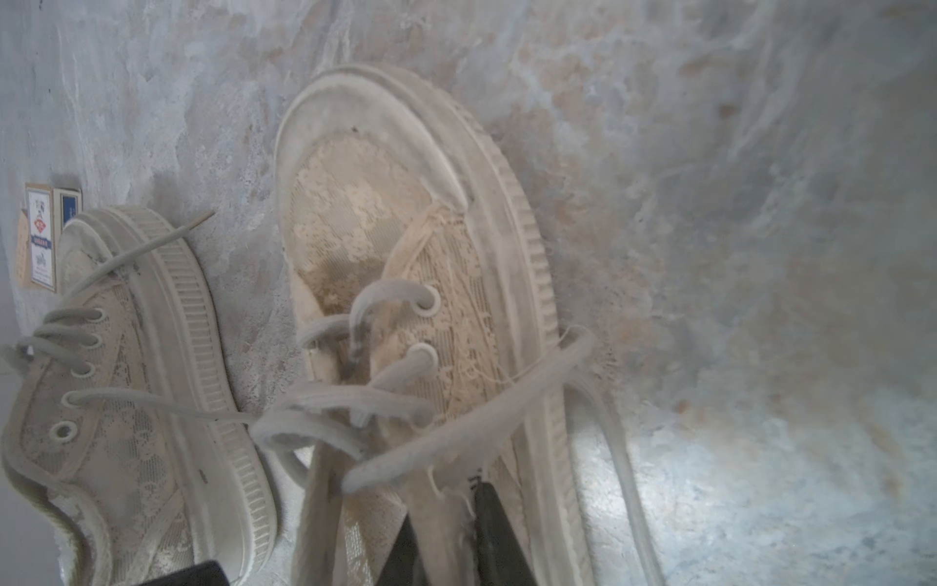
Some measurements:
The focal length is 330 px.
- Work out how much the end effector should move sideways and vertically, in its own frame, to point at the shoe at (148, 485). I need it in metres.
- Left: 0.159 metres, then down: 0.063 metres
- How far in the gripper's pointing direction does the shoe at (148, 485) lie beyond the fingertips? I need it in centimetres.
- Approximately 5.0 centimetres
